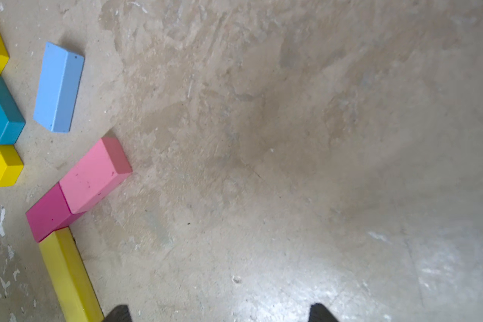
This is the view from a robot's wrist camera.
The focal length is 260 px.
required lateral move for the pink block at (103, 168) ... left
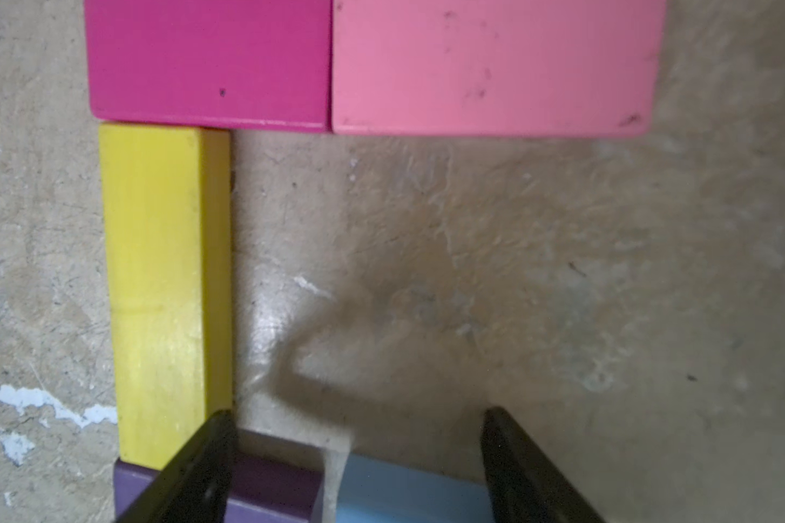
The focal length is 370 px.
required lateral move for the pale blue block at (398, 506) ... right
